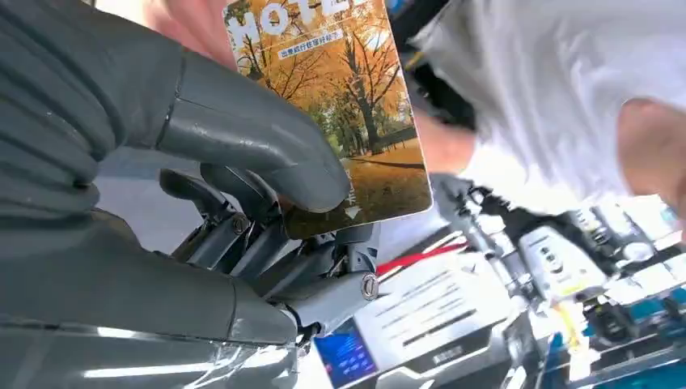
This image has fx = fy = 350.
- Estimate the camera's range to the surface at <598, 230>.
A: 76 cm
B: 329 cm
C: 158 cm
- C
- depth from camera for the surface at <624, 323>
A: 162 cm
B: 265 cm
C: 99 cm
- A
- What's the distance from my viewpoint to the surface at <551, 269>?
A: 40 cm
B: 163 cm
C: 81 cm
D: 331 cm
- B
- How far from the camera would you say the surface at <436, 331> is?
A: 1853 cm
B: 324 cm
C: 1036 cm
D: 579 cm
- D
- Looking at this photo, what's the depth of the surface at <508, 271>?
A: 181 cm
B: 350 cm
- A
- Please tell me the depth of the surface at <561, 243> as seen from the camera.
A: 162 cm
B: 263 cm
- A
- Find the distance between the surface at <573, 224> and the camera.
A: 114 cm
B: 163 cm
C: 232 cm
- B
